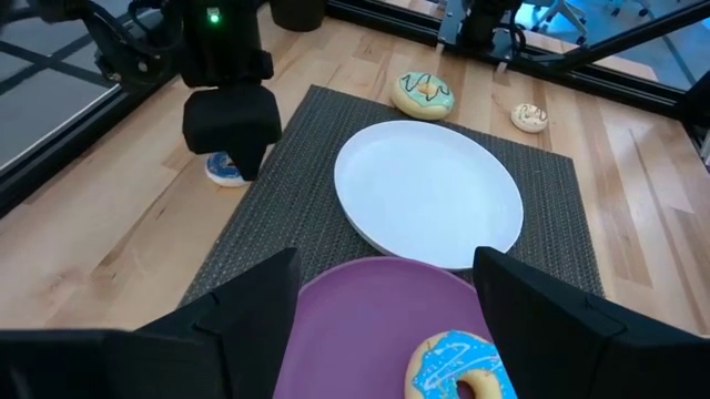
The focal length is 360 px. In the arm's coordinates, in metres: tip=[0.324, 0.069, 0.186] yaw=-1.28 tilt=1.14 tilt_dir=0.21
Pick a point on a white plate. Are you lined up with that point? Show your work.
White plate: at (427, 190)
Where the gripper would land if lowered straight down: below the image
Error right in the image ≈ 0.093 m
Error up in the image ≈ 0.219 m
Image right, in the arm's axes = (cos(yaw), sin(yaw)) = (cos(-1.28), sin(-1.28)) = (0.287, -0.958)
Image up, in the arm's axes = (-sin(yaw), cos(yaw)) = (0.958, 0.287)
Move = error right * image right + error up * image up = 0.093 * (0.287, -0.958) + 0.219 * (0.958, 0.287) = (0.236, -0.026) m
New position = tip + move = (0.324, 0.069) + (0.236, -0.026) = (0.560, 0.043) m
Length of the move = sqrt(0.236^2 + (-0.026)^2) = 0.237 m
Lined up (within 0.02 m)? 0.237 >= 0.02, so no
